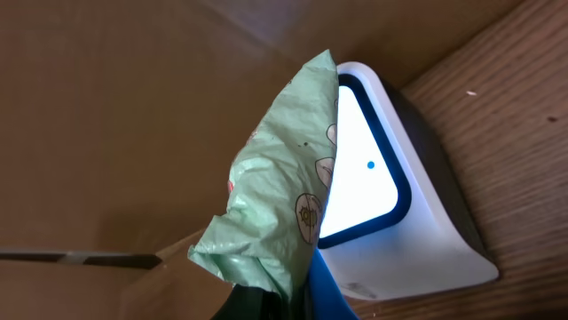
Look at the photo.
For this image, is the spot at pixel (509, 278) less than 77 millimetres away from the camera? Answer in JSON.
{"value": false}
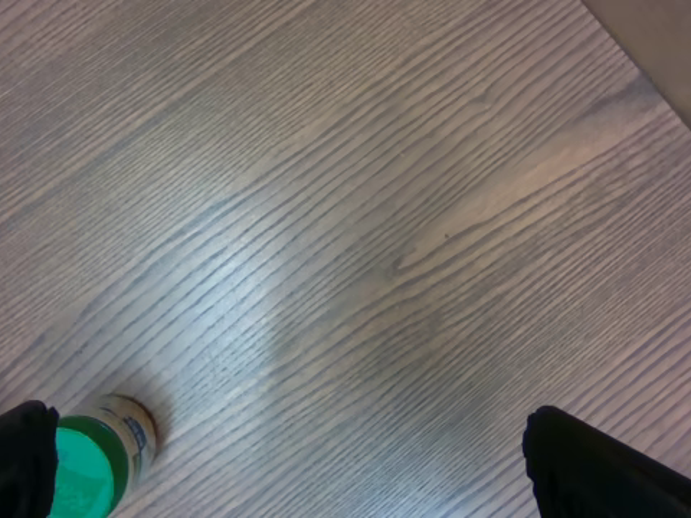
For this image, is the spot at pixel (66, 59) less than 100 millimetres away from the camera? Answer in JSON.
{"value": false}
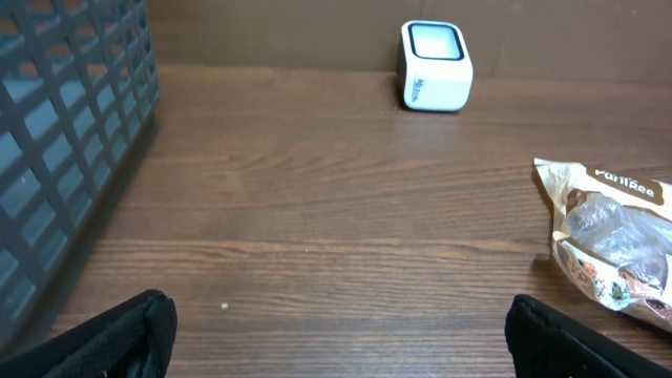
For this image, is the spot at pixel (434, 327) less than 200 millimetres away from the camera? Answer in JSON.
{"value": false}
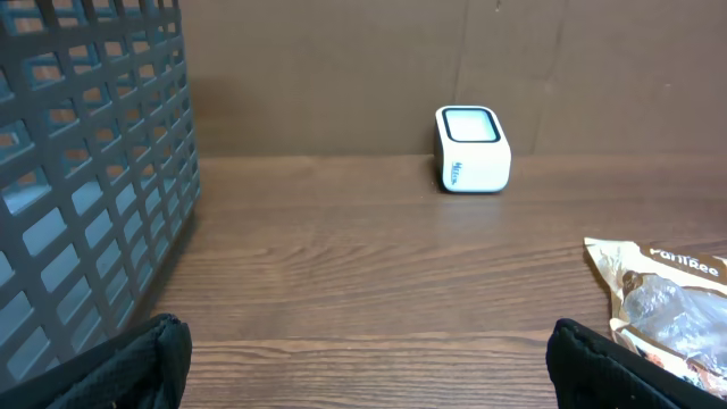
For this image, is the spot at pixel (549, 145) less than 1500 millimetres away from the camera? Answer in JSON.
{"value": true}
